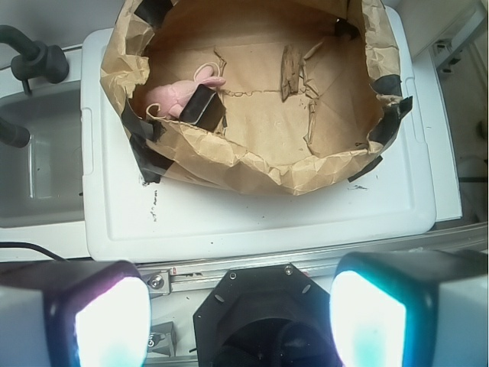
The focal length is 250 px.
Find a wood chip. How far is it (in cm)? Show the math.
Position in the image: (291, 72)
Edges: (289, 95), (291, 45)
Size in pixels = √((291 - 289)² + (95 - 45)²) = 50 px
Real size ≈ 6.2 cm
Distance from the camera = focal length · real size / size in pixels = 250 · 6.2 / 50 = 31.0 cm
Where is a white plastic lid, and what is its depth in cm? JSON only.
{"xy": [252, 218], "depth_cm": 28.7}
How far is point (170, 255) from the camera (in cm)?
28.2
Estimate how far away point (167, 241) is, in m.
0.283
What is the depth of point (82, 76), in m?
0.297
